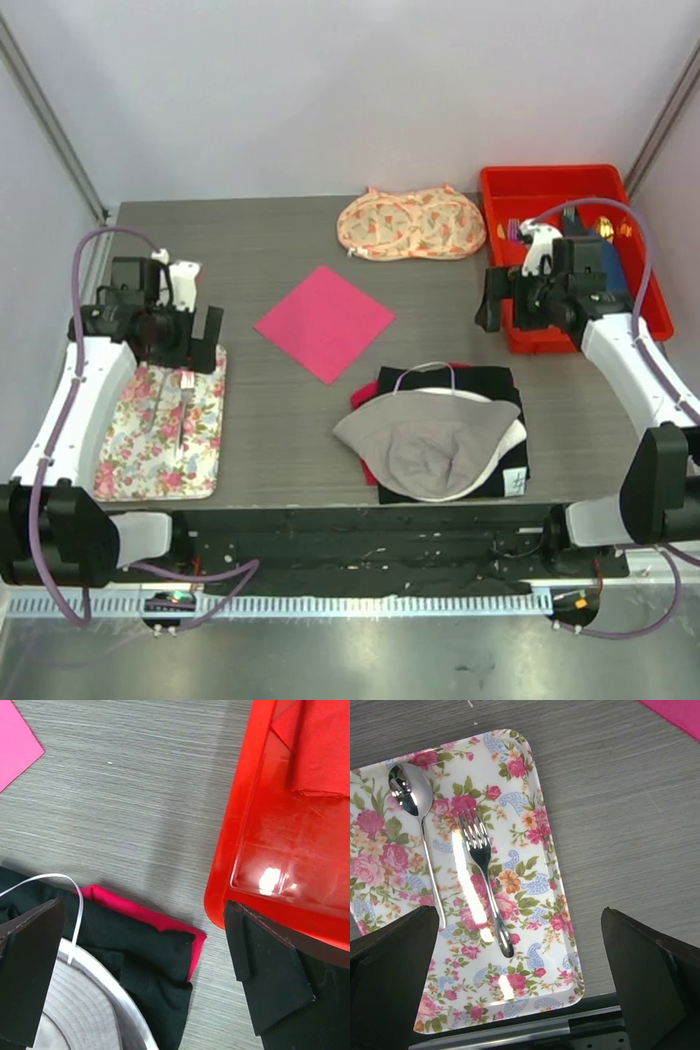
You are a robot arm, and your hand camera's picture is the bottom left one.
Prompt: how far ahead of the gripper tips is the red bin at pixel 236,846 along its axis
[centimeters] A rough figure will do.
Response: ~6 cm

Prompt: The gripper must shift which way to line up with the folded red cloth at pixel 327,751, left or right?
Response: right

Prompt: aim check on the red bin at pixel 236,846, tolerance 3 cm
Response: no

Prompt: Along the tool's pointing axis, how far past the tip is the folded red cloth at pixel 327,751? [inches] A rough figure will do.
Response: ~5 in

